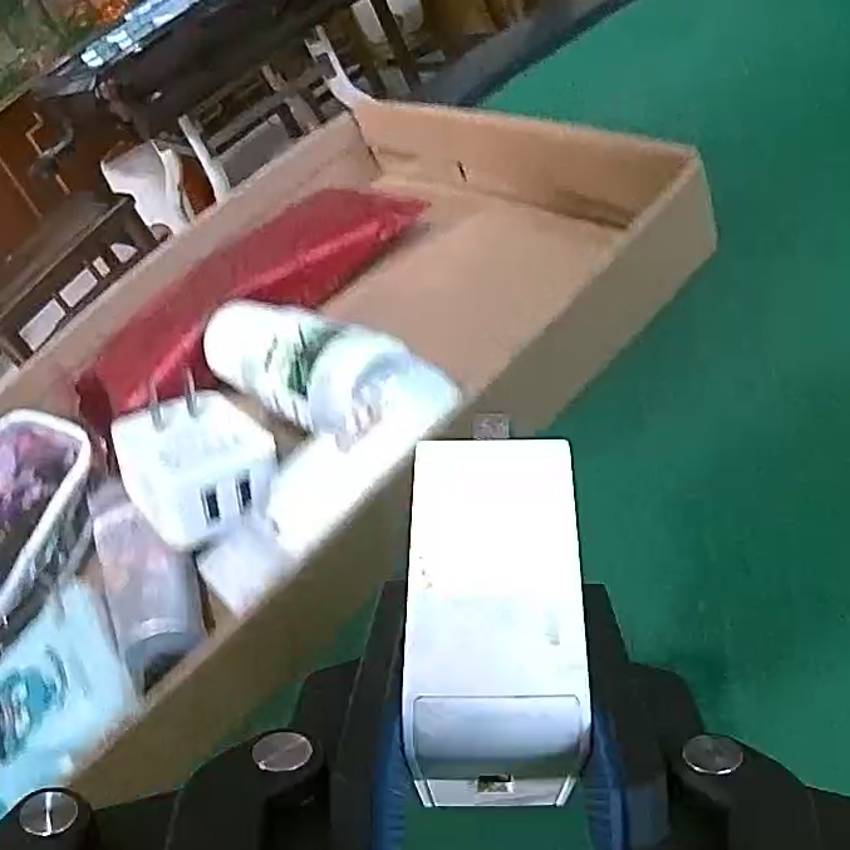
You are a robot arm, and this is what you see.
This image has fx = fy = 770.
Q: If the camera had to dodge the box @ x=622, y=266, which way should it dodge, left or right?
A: left
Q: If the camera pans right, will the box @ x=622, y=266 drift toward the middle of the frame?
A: yes
